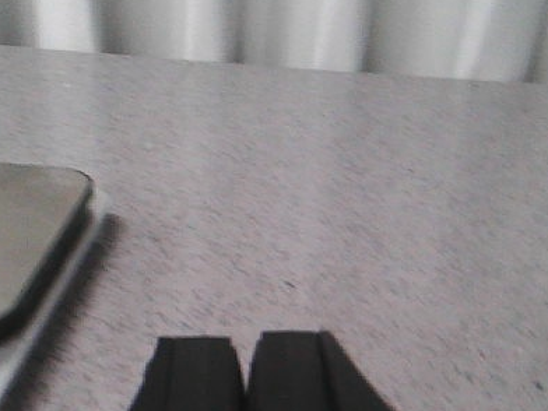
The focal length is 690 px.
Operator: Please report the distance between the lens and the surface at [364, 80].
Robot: 66.3 cm.
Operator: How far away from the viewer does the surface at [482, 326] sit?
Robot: 35.3 cm.
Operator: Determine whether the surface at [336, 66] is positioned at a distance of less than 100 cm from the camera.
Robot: Yes.
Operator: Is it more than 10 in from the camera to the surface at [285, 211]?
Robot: Yes.
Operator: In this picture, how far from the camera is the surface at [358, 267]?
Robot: 39.1 cm.
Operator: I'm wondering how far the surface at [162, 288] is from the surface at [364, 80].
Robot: 37.2 cm.
